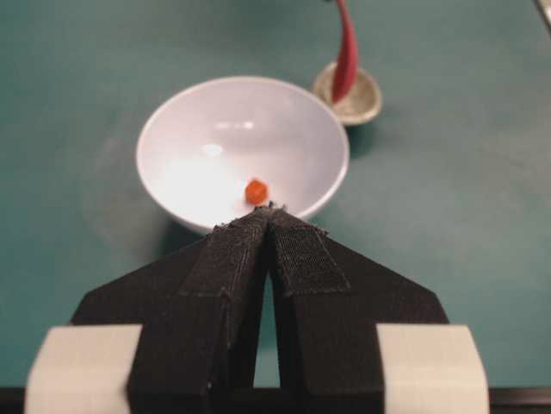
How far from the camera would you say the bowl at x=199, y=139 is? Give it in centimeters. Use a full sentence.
The camera is separated from the bowl at x=199, y=139 by 27.2 cm.

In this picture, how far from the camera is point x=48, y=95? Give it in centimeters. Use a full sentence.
The distance between the lens and point x=48, y=95 is 32.3 cm.

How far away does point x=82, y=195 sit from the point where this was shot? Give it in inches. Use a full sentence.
Point x=82, y=195 has a depth from the camera of 10.9 in.

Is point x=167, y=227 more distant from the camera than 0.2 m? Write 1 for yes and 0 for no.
1

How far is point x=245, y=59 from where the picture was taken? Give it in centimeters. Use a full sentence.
Seen from the camera, point x=245, y=59 lies at a depth of 34.5 cm.

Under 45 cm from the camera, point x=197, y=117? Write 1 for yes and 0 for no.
1

